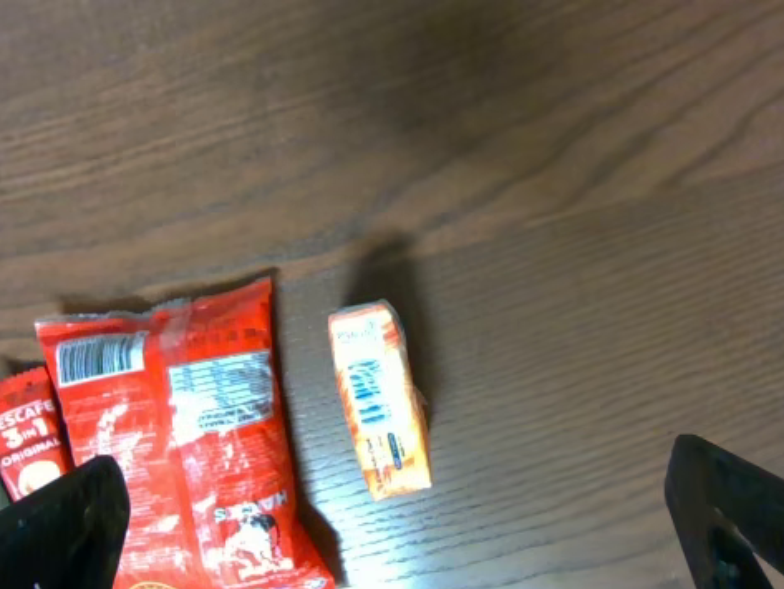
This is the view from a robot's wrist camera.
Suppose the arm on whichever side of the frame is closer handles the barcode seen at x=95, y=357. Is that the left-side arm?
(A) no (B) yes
(B) yes
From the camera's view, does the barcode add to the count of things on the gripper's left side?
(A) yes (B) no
(A) yes
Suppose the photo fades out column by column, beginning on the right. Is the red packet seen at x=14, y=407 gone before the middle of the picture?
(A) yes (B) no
(B) no
